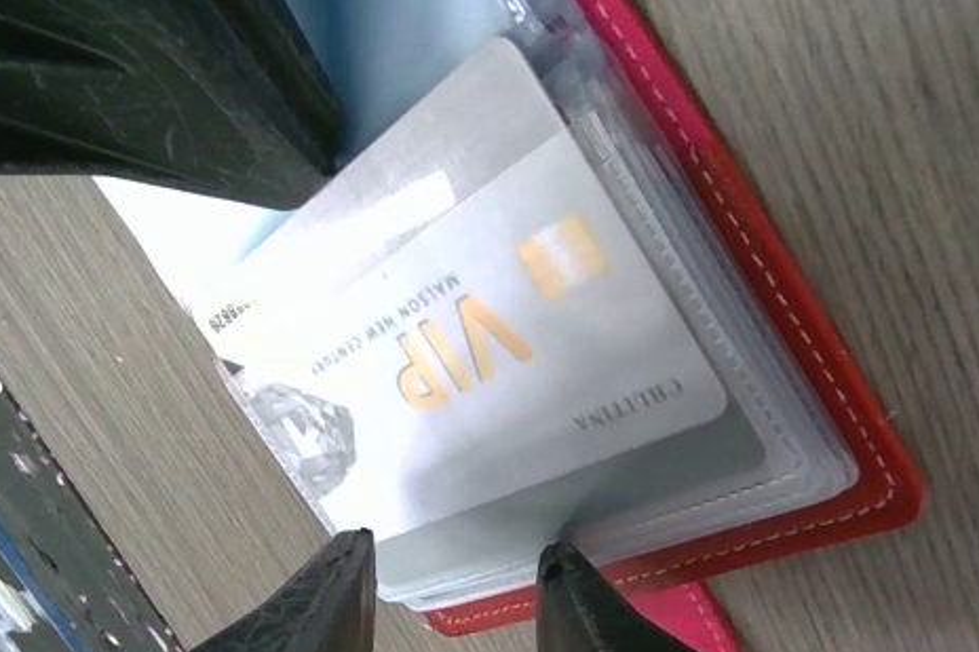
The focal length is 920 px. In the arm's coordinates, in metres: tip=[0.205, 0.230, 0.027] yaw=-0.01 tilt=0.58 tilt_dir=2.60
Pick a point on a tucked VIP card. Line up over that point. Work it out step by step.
Tucked VIP card: at (517, 361)
Going straight down, the gripper lands at: (472, 533)
Gap right in the picture ≈ 0.008 m
Gap up in the picture ≈ 0.035 m
Picture right, in the arm's axes = (cos(yaw), sin(yaw)) = (cos(-0.01), sin(-0.01)) = (1.000, -0.010)
Picture up, in the arm's axes = (-sin(yaw), cos(yaw)) = (0.010, 1.000)
Move = gap right × picture right + gap up × picture up = 0.008 × (1.000, -0.010) + 0.035 × (0.010, 1.000) = (0.008, 0.035) m
New position = tip + move = (0.205, 0.230) + (0.008, 0.035) = (0.213, 0.265) m
Distance to move = √(0.008² + 0.035²) = 0.036 m
Lined up before the move (within 0.02 m)? 0.036 ≥ 0.02, so no
